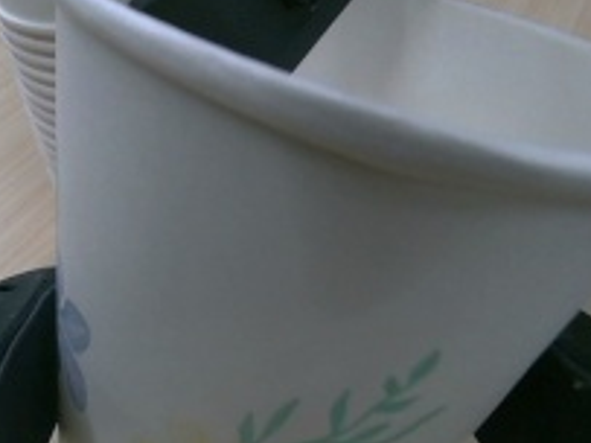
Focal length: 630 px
measured depth of pixel (114, 330):
63 mm.
relative depth pixel (62, 412) wrt pixel (82, 170):
21 mm.
camera range to pixel (68, 123):
60 mm.
pixel (441, 383) compared to pixel (542, 13), nearer:
Pixel (441, 383).
Distance (pixel (62, 412), pixel (82, 170)):
39 mm.
estimated depth of pixel (589, 13):
385 mm.
